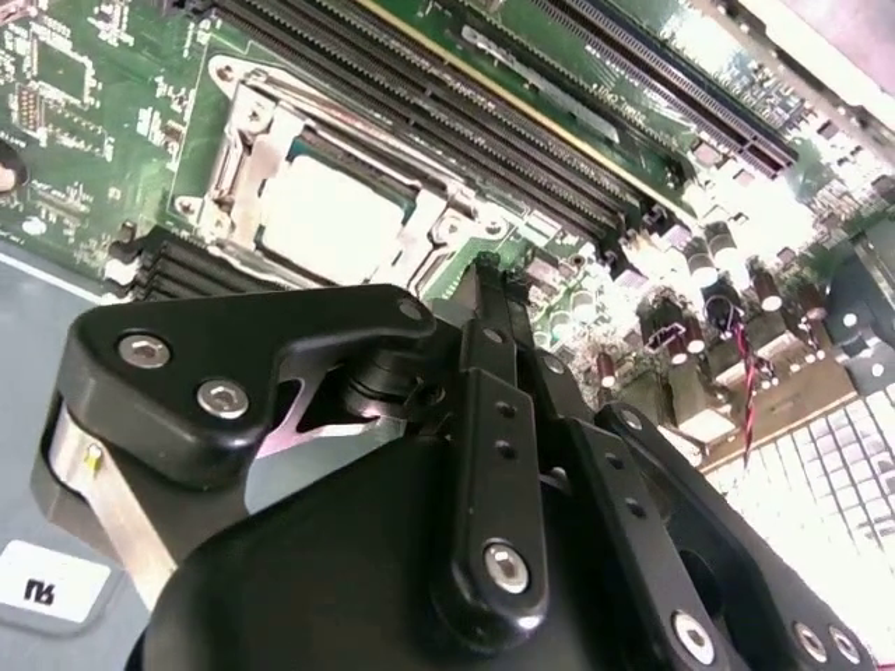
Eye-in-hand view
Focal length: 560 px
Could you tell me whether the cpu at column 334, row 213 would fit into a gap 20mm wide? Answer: No
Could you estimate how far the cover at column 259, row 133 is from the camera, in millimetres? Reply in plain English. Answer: The cover at column 259, row 133 sits 168mm from the camera.
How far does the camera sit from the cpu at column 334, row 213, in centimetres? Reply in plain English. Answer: In this image, the depth of the cpu at column 334, row 213 is roughly 18.2cm.
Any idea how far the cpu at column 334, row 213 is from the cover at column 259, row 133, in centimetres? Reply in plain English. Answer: As the crow flies, the cpu at column 334, row 213 to the cover at column 259, row 133 is 3.3cm.
